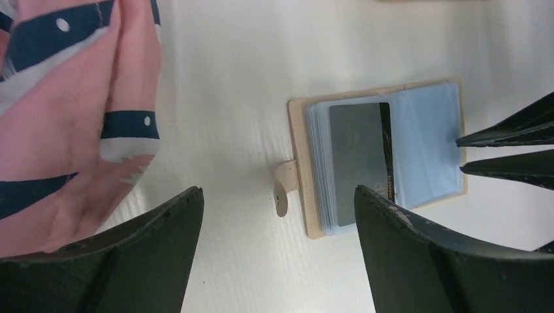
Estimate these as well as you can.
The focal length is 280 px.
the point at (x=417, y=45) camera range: 232 mm
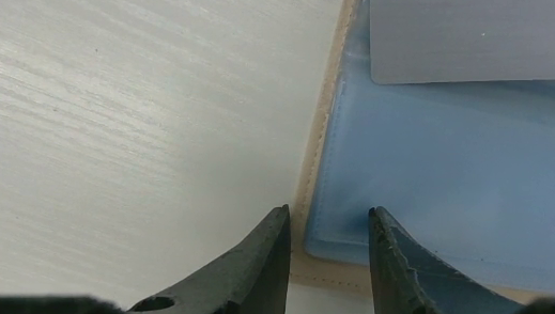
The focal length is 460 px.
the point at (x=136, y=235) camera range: 151 mm
